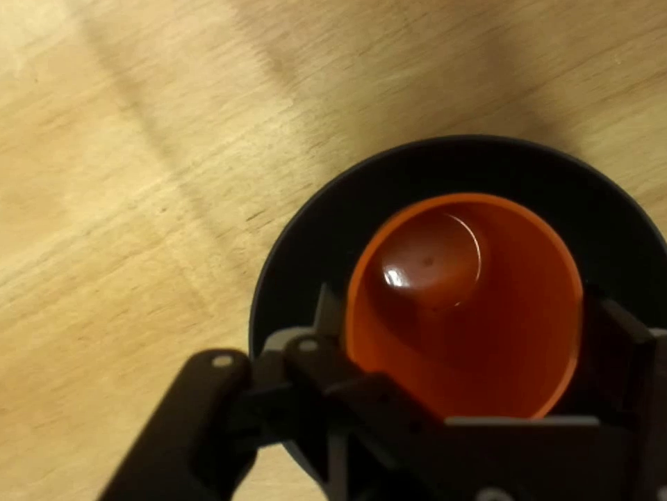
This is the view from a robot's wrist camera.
The cup at <476, 348> is at a depth of 8.3 in.
The z-distance from the camera to point <195, 70> is 9.8 in.
Measured point to point, point <92, 137> and the cup at <476, 348> are 8.3 in apart.
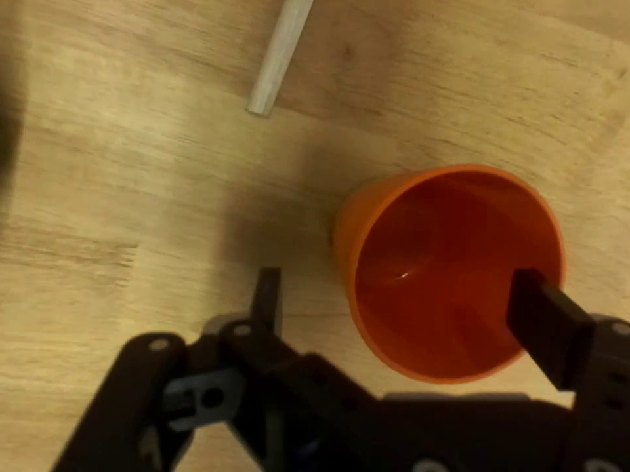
The cup at <445, 261> is at a depth of 9.0 in.
The z-distance from the camera to point <525, 377> is 10.7 in.
Measured point to point, the cup at <445, 261> and point <388, 228> are 1.2 in apart.
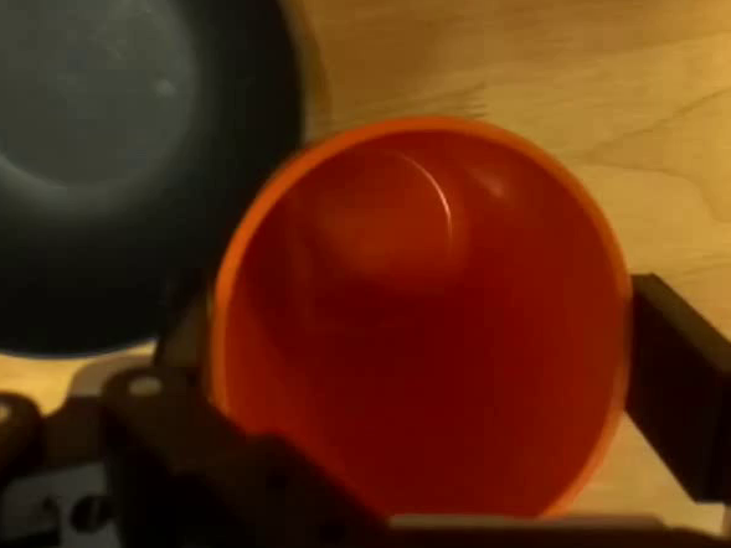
Point <688, 73> is at a depth of 13.2 in.
The z-distance from the camera to the black bowl at <71, 70> is 12.6 in.
Measured point to point, the black bowl at <71, 70> and point <688, 73> are 8.7 in apart.
